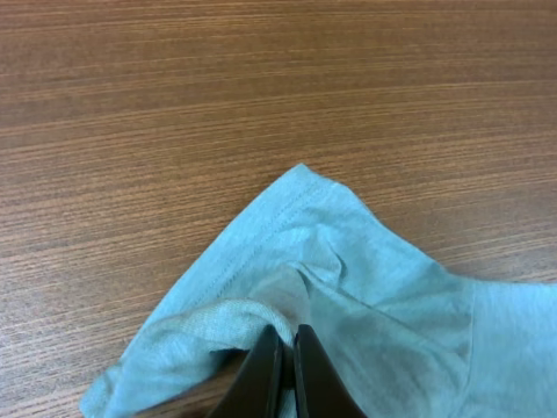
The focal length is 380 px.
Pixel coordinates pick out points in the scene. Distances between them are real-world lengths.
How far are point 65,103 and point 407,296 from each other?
220 mm

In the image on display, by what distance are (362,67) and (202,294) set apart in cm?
17.8

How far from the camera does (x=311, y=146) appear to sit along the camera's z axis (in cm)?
22.7

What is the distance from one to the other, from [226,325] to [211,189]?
0.252 ft

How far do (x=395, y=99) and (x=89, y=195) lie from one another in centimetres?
19.3

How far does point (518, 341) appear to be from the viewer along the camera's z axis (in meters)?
0.202

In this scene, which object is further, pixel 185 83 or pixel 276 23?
pixel 276 23

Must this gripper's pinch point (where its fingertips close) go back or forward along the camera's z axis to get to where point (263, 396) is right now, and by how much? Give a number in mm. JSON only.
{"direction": "back", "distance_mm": 34}

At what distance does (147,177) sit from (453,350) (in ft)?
0.618

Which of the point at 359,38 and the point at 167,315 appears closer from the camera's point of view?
the point at 167,315

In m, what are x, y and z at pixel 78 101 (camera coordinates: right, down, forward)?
(-0.115, -0.062, 0.219)

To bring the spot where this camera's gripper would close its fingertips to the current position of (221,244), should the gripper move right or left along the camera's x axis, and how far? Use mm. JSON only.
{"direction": "left", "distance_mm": 32}

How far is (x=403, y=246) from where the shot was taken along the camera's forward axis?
20.2 cm

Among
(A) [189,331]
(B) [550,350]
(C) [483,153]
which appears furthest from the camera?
(C) [483,153]

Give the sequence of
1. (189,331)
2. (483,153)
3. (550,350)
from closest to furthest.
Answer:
(189,331), (550,350), (483,153)

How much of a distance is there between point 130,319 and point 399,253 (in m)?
0.142

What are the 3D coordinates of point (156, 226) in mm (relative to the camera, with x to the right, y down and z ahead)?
(-64, 10, 201)

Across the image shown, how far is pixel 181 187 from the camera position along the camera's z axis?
0.210 meters

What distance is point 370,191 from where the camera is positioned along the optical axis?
0.223 metres

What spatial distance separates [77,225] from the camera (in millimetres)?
197

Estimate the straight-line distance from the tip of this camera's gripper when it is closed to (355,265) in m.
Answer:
0.111

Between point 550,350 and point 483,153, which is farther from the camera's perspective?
point 483,153

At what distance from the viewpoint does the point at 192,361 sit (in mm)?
175

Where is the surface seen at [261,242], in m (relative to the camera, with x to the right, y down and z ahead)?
(-0.009, 0.017, 0.197)

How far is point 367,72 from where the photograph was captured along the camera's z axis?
0.250 metres

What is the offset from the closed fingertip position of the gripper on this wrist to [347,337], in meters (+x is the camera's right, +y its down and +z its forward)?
(0.032, 0.030, 0.092)

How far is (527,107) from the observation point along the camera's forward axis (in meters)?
0.257
